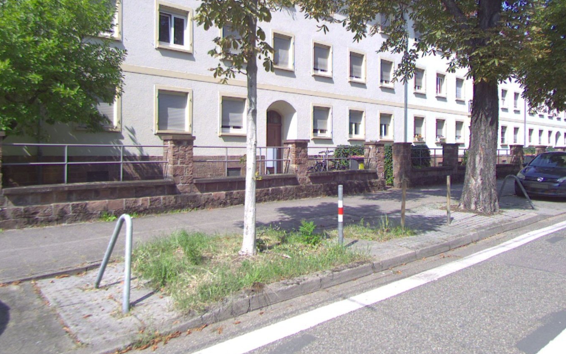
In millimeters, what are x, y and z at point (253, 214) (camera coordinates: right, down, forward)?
(-622, 736, 8802)

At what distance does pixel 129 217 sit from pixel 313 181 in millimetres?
5429

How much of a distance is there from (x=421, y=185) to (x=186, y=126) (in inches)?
354

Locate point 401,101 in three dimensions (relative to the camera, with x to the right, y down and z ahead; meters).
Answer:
(7.12, -4.38, 25.03)

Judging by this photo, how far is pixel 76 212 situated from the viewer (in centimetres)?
769

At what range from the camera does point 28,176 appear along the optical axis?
12378 mm

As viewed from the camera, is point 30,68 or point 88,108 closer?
point 30,68

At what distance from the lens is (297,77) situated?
63.7ft

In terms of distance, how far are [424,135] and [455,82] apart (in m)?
5.62

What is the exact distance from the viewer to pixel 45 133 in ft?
41.2

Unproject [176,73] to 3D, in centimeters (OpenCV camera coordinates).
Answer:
(-398, -374, 1534)

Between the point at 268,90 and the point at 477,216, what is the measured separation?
1166cm

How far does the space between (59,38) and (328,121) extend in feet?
47.2

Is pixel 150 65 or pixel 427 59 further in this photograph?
pixel 427 59

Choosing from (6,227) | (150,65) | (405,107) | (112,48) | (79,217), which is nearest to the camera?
(6,227)

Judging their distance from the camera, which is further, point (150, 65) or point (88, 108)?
point (150, 65)

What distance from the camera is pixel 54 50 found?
871 centimetres

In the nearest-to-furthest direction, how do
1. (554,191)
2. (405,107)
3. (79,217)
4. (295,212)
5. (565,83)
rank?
(79,217) → (295,212) → (554,191) → (565,83) → (405,107)

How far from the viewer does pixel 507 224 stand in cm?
814

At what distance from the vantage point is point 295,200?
10784 millimetres

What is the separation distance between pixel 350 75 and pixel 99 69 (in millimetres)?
14914

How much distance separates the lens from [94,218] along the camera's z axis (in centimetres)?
786

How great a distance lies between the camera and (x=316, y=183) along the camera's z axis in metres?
11.9
